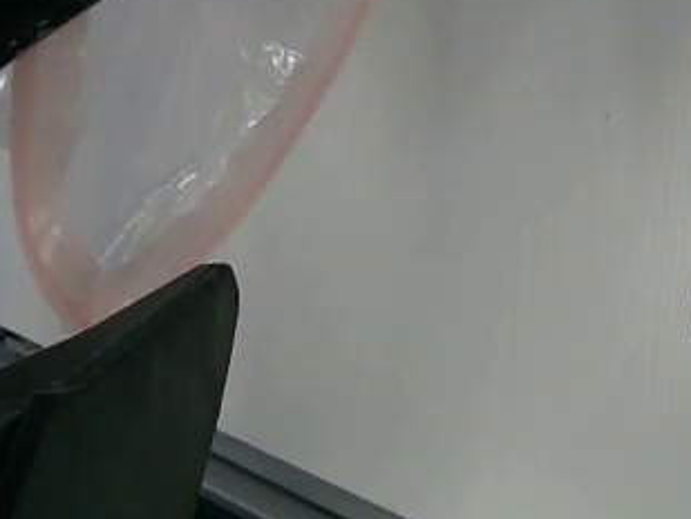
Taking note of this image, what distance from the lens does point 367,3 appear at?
0.377 meters

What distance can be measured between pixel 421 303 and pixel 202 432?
27.0cm

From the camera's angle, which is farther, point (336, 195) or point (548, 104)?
point (336, 195)

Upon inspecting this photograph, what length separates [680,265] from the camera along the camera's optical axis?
30.7 cm

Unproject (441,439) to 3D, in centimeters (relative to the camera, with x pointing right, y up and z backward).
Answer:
(4.6, -8.3, -41.6)

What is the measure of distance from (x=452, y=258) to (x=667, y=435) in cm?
11.5

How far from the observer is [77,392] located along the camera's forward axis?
0.318 ft

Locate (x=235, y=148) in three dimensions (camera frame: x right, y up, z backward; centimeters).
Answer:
(-5.5, 5.8, -46.1)

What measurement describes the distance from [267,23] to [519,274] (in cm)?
17.5

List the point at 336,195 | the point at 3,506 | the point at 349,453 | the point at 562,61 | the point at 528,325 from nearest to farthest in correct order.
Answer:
the point at 3,506 < the point at 562,61 < the point at 528,325 < the point at 336,195 < the point at 349,453

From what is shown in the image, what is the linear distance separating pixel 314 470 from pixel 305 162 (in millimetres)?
172

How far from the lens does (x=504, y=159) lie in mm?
349

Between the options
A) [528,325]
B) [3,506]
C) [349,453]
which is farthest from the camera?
[349,453]

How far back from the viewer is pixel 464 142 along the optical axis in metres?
0.361

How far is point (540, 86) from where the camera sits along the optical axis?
12.92 inches

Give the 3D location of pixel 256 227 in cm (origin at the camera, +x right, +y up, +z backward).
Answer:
(-4.5, 1.8, -46.9)

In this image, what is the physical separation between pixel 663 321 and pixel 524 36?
4.73 inches

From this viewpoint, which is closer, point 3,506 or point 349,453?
point 3,506

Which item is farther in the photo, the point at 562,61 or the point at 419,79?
the point at 419,79

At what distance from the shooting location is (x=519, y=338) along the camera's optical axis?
1.208ft

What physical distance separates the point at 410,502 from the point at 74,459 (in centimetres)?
36.5

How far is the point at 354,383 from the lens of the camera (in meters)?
0.448

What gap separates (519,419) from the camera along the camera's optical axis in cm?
38.0
